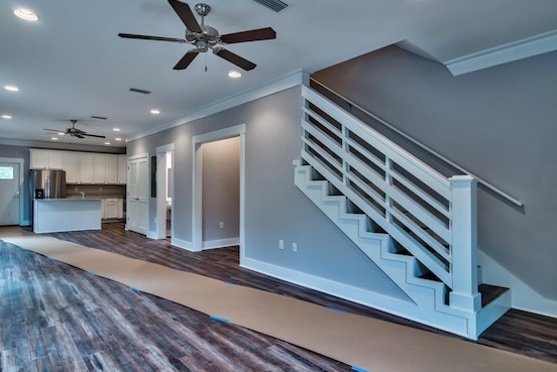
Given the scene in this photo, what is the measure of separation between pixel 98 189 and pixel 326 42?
10.5 meters

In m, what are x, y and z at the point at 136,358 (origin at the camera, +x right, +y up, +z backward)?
(-1.00, -1.22, -2.25)

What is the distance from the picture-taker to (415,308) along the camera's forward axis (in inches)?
118

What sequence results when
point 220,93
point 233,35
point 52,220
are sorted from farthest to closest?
point 52,220
point 220,93
point 233,35

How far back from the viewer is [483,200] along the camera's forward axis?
358 cm

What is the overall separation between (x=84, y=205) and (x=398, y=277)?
27.8 ft

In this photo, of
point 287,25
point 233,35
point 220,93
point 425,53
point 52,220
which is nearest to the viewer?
point 233,35

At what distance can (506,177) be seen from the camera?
3.43 metres

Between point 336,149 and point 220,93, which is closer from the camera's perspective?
point 336,149

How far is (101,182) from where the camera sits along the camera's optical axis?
1076cm

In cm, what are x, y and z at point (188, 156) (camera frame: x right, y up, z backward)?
(-172, 56, -606)

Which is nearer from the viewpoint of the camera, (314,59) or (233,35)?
(233,35)

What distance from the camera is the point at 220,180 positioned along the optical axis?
20.8 ft

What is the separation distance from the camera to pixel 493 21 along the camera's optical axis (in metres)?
2.84

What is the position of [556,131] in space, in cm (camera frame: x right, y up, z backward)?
(261, 51, -315)

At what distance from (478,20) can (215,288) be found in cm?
372

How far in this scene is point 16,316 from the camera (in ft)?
9.67

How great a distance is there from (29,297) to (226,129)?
3.31 m

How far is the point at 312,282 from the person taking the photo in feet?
12.7

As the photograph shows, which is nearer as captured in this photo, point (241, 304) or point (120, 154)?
point (241, 304)

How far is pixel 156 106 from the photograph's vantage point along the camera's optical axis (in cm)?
556

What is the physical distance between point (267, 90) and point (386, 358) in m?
3.42

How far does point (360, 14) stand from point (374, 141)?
47.2 inches
